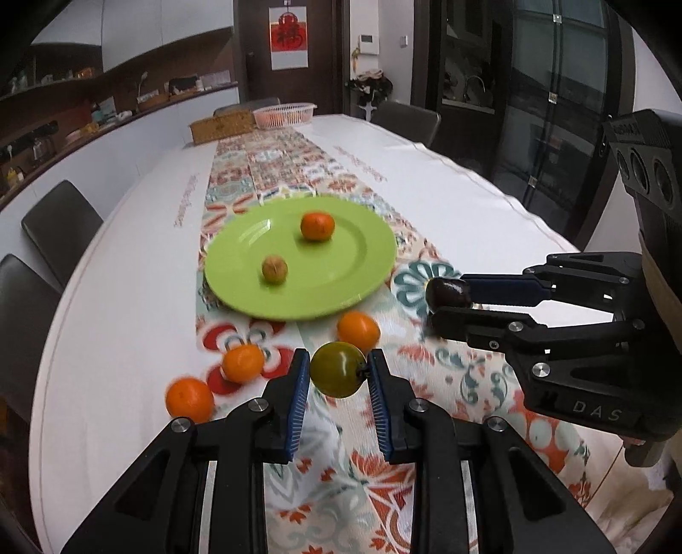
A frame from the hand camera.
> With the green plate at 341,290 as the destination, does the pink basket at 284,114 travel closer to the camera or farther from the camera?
closer
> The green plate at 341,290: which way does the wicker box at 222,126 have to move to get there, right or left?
right
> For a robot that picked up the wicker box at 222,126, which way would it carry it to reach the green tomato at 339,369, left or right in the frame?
right
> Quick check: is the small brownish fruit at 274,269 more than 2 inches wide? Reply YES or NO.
NO
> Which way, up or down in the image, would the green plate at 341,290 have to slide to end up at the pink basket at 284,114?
up
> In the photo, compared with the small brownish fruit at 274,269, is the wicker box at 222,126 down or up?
up
